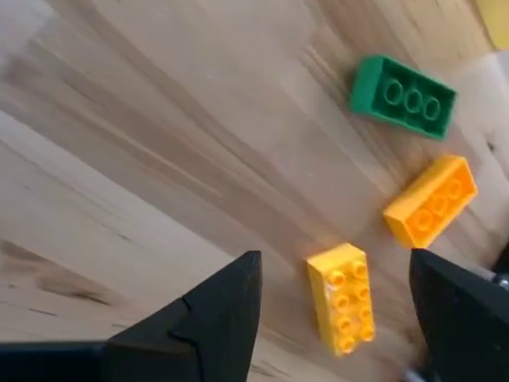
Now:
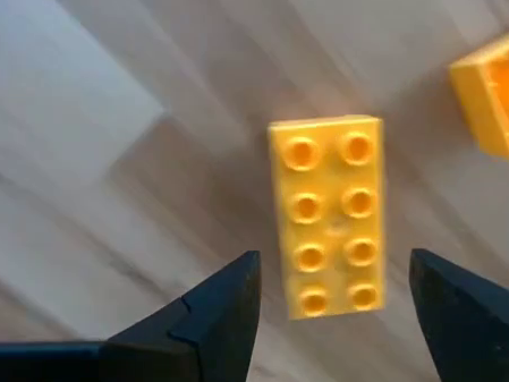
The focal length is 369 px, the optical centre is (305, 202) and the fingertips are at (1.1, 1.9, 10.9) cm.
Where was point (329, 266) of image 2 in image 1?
[353, 325]
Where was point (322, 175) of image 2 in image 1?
[347, 285]
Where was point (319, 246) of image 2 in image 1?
[348, 318]
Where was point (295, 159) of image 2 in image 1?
[335, 282]
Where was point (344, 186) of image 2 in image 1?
[357, 288]
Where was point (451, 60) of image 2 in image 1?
[381, 207]
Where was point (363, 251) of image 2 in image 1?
[365, 313]
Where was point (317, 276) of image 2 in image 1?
[348, 331]
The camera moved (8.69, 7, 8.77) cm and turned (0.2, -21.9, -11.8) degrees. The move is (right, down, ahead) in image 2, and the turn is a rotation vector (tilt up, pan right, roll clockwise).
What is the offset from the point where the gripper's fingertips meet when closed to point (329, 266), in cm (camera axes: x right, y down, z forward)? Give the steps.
In image 1: (353, 325)
Lens distortion: small
Corrected for the turn = (353, 325) rotated by (-0.2, 21.9, 11.8) degrees = (479, 365)
Shift in x = 479 - 329 = 150 px
Pixels from centre = 479 - 305 = 174 px
Depth = (focal length * move right - pixels from centre * move ahead) / shift = (369 * 8.69 - 174 * 8.77) / 150 = (3206.61 - 1525.98) / 150 = 1680.63 / 150 = 11.2 cm
Right of the camera = (x - centre x) * depth / focal length = (329 - 305) * 11.2 / 369 = 0.7 cm
Down from the camera = (y - centre y) * depth / focal length = (266 - 202) * 11.2 / 369 = 1.9 cm
From the fingertips = (right, down, depth) - fingertips = (0.7, 1.9, 11.2) - (1.1, 1.9, 10.9) = (-0.4, 0.0, 0.3) cm
Between the fingers? yes
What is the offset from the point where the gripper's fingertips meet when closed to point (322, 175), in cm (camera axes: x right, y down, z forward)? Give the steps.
In image 1: (347, 285)
Lens distortion: small
Corrected for the turn = (347, 285) rotated by (-0.2, 21.9, 11.8) degrees = (482, 320)
Shift in x = 482 - 322 = 160 px
Pixels from centre = 482 - 305 = 177 px
Depth = (focal length * move right - pixels from centre * move ahead) / shift = (369 * 8.69 - 177 * 8.77) / 160 = (3206.61 - 1552.29) / 160 = 1654.32 / 160 = 10.3 cm
Right of the camera = (x - centre x) * depth / focal length = (322 - 305) * 10.3 / 369 = 0.5 cm
Down from the camera = (y - centre y) * depth / focal length = (175 - 202) * 10.3 / 369 = -0.8 cm
From the fingertips = (right, down, depth) - fingertips = (0.5, -0.8, 10.3) - (1.1, 1.9, 10.9) = (-0.6, -2.7, -0.6) cm
Between the fingers? no
